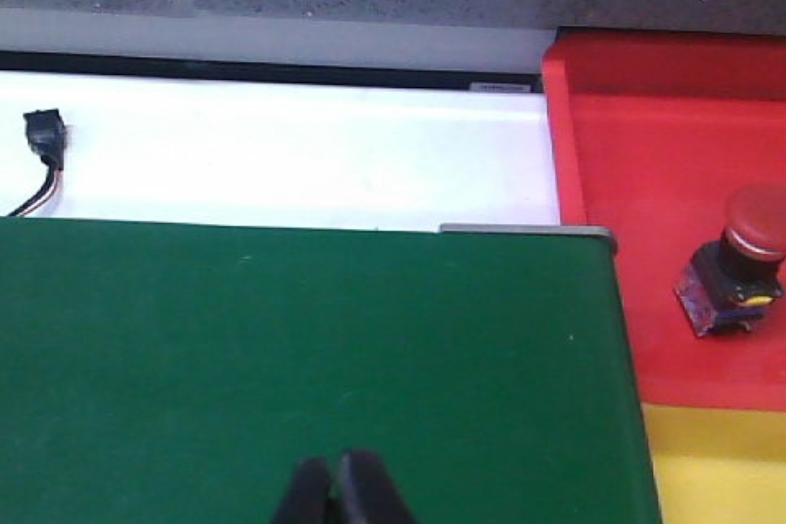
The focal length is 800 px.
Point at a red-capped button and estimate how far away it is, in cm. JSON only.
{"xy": [770, 218], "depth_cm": 35.6}
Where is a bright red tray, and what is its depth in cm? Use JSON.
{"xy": [668, 121], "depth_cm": 49.6}
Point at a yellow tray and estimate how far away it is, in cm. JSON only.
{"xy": [744, 477], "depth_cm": 36.6}
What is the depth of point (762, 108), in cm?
50.0
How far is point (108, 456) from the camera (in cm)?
30.2
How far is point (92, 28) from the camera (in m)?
0.503
